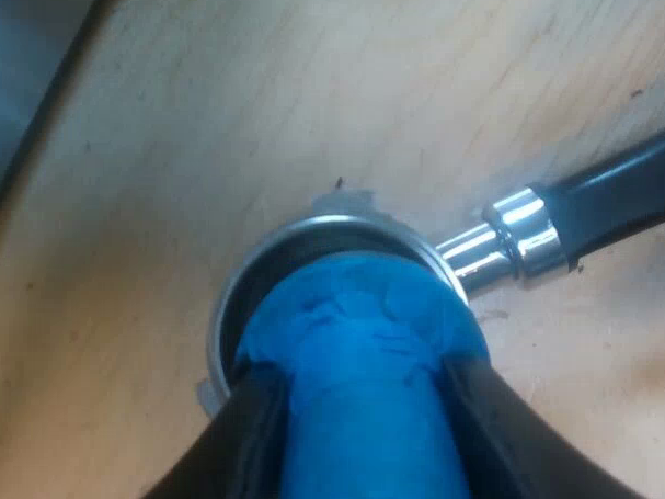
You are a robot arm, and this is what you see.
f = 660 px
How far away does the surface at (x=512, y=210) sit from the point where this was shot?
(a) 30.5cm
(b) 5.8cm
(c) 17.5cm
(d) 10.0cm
(c)
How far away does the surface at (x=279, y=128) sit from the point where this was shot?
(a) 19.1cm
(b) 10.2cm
(a)
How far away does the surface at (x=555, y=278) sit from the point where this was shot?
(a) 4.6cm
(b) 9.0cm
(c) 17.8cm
(c)
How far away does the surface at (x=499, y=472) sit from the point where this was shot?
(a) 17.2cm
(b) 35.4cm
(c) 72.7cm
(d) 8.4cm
(d)
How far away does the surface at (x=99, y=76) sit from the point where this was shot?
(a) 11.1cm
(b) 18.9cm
(b)
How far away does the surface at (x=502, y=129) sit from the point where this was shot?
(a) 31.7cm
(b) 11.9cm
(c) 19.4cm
(c)
